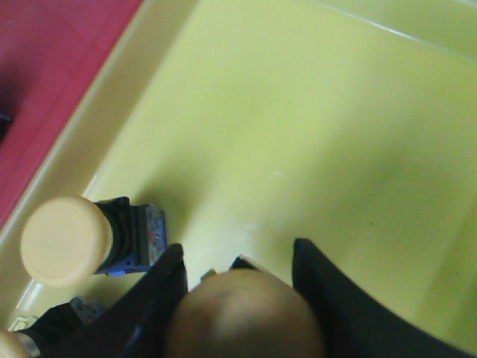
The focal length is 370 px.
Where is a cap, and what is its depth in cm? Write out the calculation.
Position in the image: (67, 236)
Edges: (27, 269), (102, 213)
Size in pixels = √((102 - 27)² + (269 - 213)²) = 94 px
Actual size ≈ 3.8 cm
Distance from the camera = focal length × actual size / size in pixels = 370 × 3.8 / 94 = 15.0 cm
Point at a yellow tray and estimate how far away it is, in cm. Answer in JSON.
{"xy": [273, 122], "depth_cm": 22.7}
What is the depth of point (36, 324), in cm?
18.3
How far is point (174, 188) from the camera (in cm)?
23.2
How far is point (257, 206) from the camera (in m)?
0.22
